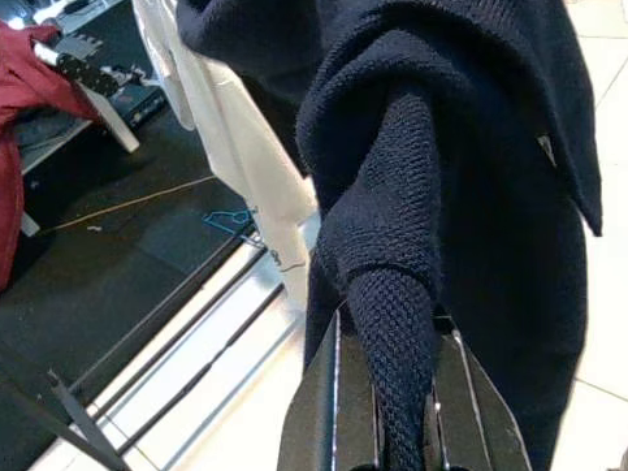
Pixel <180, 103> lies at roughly 86.2 cm from the camera.
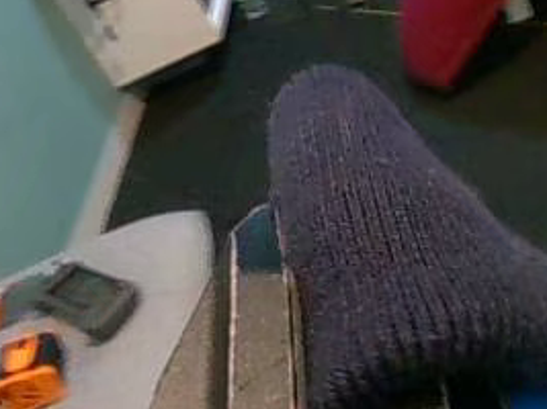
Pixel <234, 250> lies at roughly 8.3 cm from the camera.
